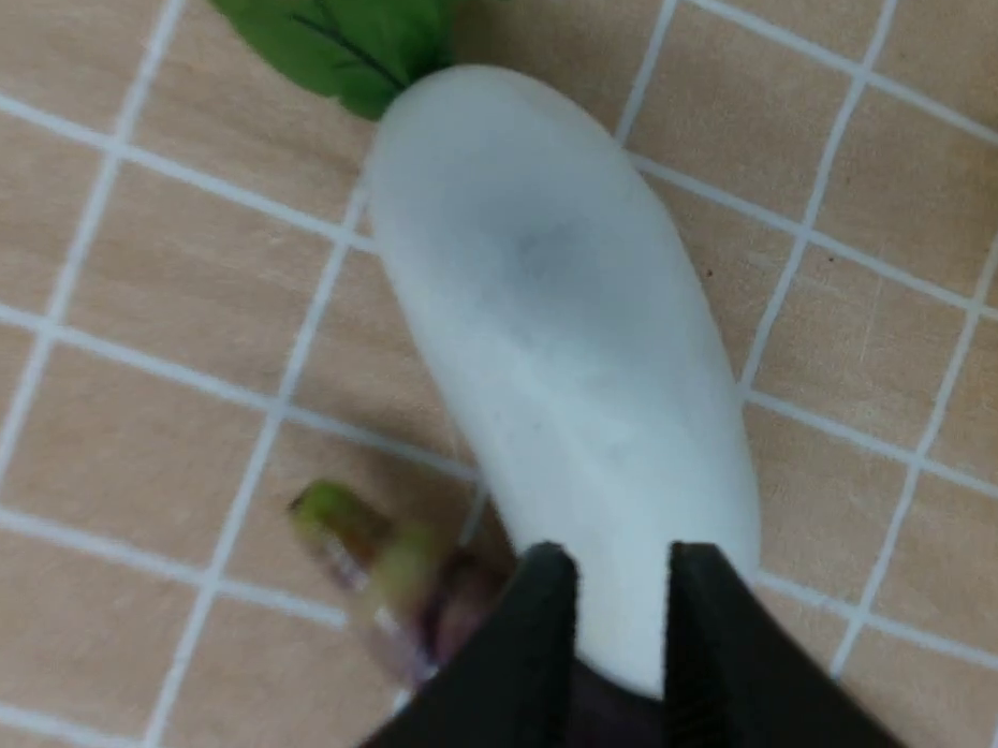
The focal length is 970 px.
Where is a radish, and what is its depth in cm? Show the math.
Location: (544, 282)
Edge pixels: (416, 344), (664, 207)
Apparent span = sqrt((664 - 416)^2 + (344 - 207)^2) = 283 px
Physical span: about 5.6 cm
Distance from the camera = focal length * physical span / apparent span = 970 * 5.6 / 283 = 19.2 cm
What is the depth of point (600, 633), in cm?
19.7
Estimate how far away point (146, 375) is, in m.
0.213
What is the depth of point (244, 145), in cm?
21.4
